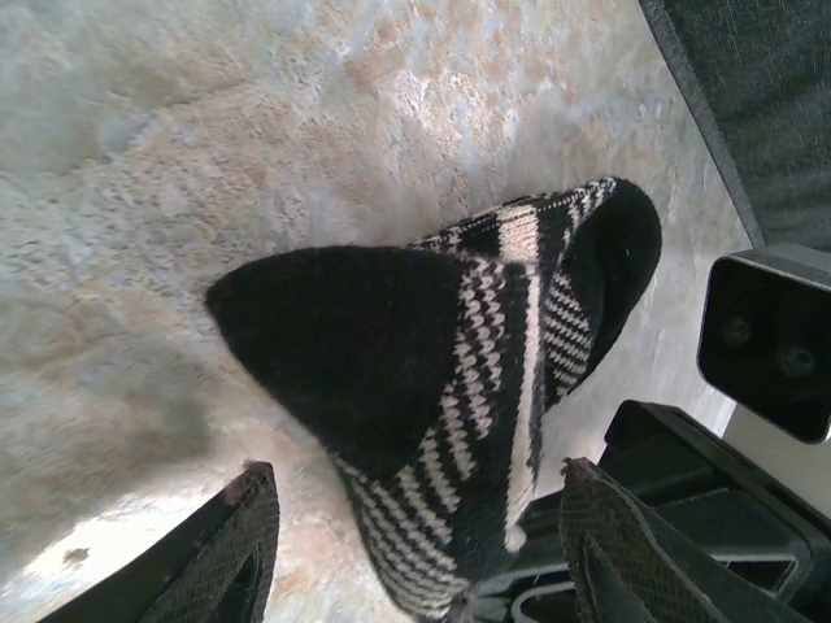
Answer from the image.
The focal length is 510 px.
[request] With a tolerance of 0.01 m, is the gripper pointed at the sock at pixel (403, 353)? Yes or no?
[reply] no
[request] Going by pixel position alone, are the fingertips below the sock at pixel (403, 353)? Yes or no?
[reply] yes
